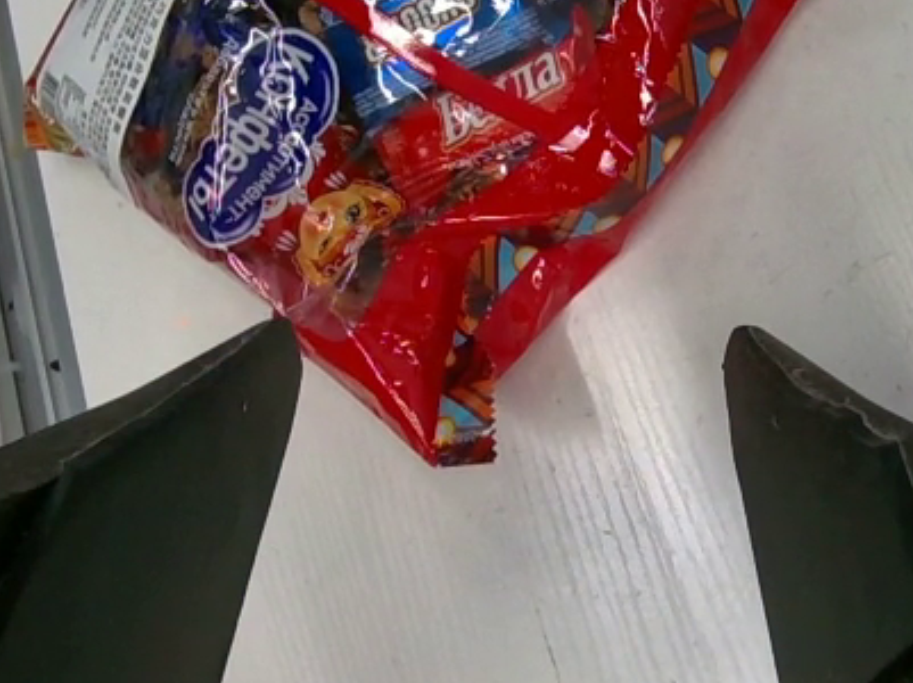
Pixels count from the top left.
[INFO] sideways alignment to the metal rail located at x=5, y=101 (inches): left 9
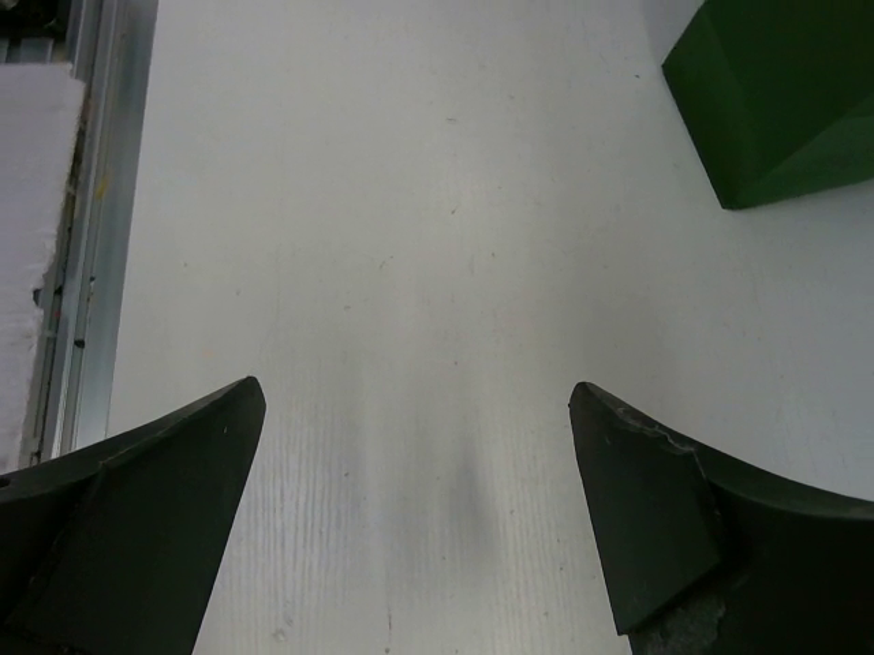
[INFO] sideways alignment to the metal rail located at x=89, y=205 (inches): left 9
